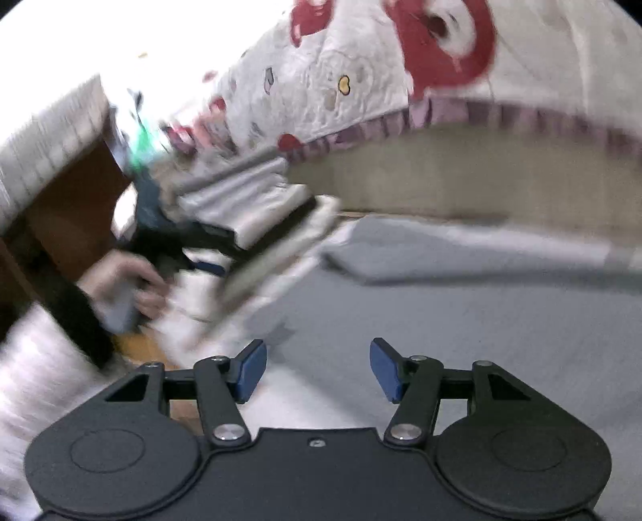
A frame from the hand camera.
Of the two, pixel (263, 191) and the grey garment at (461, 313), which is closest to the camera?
the grey garment at (461, 313)
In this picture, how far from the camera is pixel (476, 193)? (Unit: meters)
0.463 meters
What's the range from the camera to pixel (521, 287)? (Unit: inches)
11.2 inches
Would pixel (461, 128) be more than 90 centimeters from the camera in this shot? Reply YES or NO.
NO
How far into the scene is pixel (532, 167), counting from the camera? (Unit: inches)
13.7 inches
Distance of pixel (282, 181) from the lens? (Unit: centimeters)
62.1 centimeters
